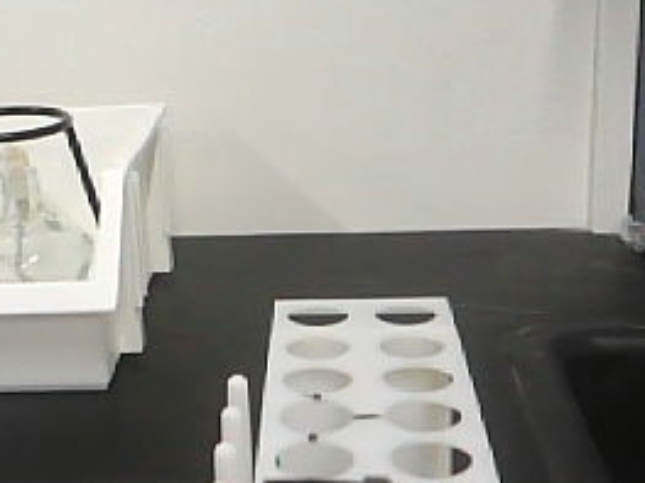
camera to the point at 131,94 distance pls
0.854 m
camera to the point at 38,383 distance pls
0.628 m
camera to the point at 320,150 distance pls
0.864 m
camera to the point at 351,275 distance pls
0.792 m
